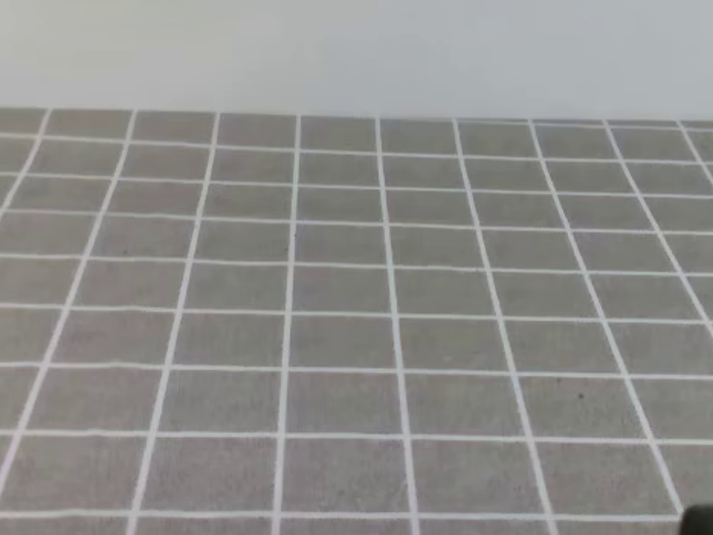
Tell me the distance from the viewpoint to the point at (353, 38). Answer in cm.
approximately 51.1 cm
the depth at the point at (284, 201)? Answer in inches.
approximately 19.0 in
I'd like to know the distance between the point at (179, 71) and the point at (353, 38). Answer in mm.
approximately 97 mm
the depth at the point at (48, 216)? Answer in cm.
approximately 46.3 cm
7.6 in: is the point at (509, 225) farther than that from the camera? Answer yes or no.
yes
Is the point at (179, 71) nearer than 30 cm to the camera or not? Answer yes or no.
no
